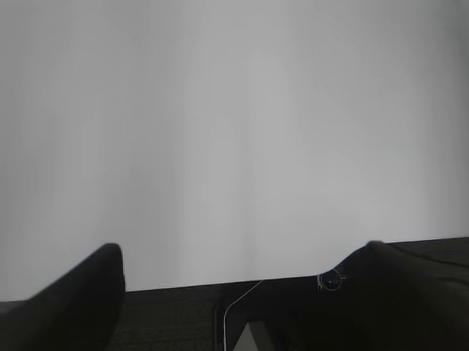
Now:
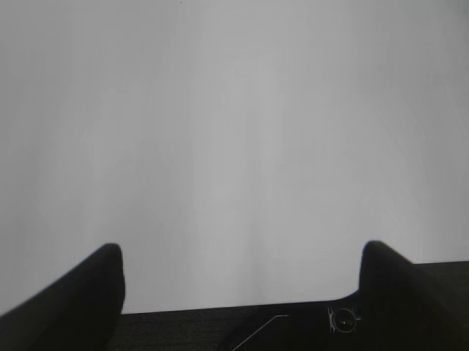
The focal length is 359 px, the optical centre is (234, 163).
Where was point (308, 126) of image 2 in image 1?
[295, 121]
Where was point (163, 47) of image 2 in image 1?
[158, 45]
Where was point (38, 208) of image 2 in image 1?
[51, 202]
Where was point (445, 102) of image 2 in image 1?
[424, 94]
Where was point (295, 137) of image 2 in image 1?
[284, 131]
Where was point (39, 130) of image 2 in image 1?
[46, 129]
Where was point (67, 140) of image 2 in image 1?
[72, 138]
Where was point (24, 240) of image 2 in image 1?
[41, 231]
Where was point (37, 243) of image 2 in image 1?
[53, 233]
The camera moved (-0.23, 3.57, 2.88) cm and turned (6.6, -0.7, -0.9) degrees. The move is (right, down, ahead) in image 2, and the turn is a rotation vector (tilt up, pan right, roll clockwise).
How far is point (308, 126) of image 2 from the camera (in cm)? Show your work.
Same point in image 1: (295, 121)
Lens distortion: small
Without the rotation = (295, 121) rotated by (-6.6, 0.7, 0.9) degrees = (299, 163)
Disparity in y = 163 - 126 = 37 px
Pixels from centre = 163 - 163 = 0 px
Depth = (focal length * move down - pixels from centre * move ahead) / disparity = (359 * 3.57 - 0 * 2.88) / 37 = (1281.63 - 0) / 37 = 1281.63 / 37 = 34.6 cm
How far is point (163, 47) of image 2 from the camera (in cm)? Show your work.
Same point in image 1: (158, 45)
Lens distortion: small
Without the rotation = (158, 45) rotated by (-6.6, 0.7, 0.9) degrees = (166, 88)
Disparity in y = 88 - 47 = 41 px
Pixels from centre = 88 - 163 = -75 px
Depth = (focal length * move down - pixels from centre * move ahead) / disparity = (359 * 3.57 - (-75) * 2.88) / 41 = (1281.63 - (-216)) / 41 = 1497.63 / 41 = 36.5 cm
